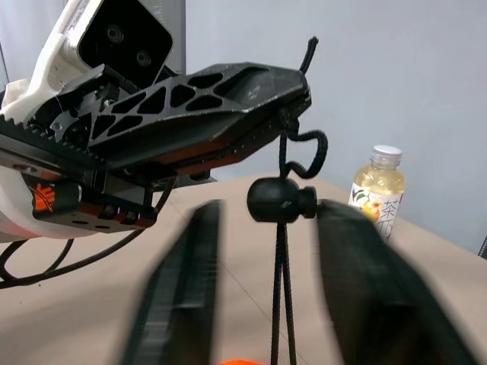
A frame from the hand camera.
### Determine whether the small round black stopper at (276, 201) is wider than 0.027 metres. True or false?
False.

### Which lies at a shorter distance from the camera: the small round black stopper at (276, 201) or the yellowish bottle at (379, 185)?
The small round black stopper.

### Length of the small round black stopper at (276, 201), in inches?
~0.9 inches.

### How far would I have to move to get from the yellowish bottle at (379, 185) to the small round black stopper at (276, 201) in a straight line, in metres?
~0.359 metres.

